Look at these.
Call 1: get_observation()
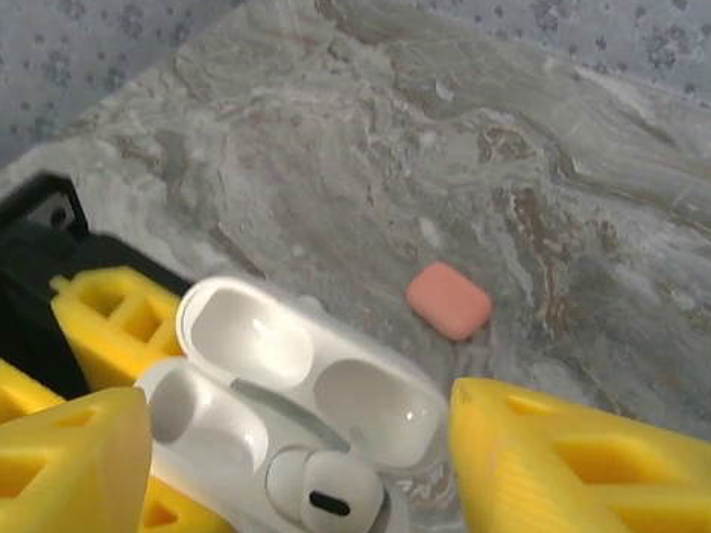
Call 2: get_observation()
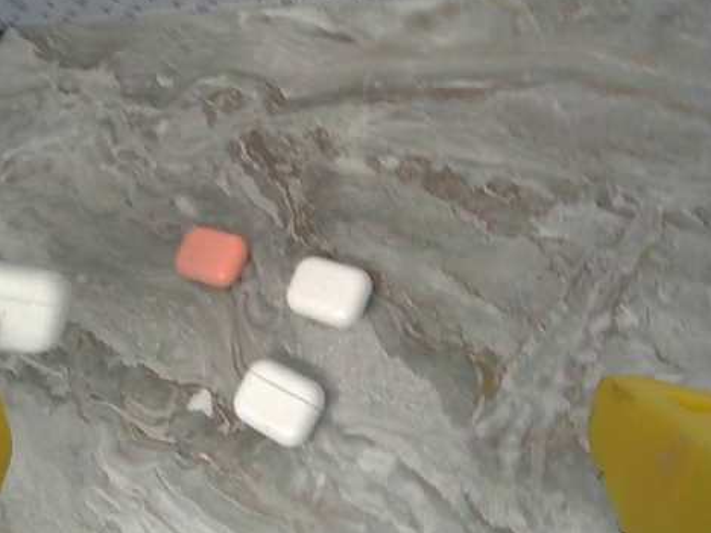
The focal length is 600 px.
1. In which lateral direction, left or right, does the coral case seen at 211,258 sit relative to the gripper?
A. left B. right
A.
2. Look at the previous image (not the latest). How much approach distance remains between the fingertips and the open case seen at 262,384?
14 mm
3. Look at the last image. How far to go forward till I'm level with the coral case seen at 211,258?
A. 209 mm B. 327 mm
B.
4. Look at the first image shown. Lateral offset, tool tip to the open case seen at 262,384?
left: 7 mm
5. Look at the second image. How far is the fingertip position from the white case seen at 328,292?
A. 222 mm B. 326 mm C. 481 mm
B.
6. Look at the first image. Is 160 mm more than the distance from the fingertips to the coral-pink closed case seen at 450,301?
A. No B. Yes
A.
